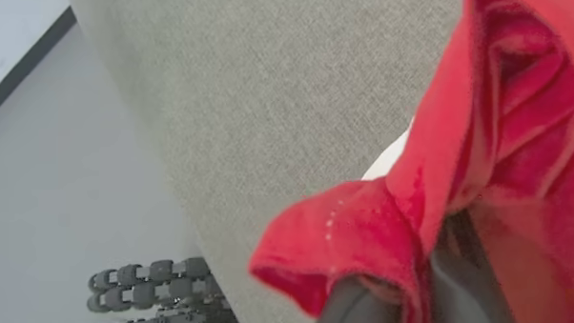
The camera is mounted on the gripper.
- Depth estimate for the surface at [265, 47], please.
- 26.2 cm
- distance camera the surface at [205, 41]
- 29.2 cm
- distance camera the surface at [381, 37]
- 21.7 cm
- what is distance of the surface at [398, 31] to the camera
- 21.2 cm
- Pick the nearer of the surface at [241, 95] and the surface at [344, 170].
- the surface at [344, 170]
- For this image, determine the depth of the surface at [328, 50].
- 23.5 cm
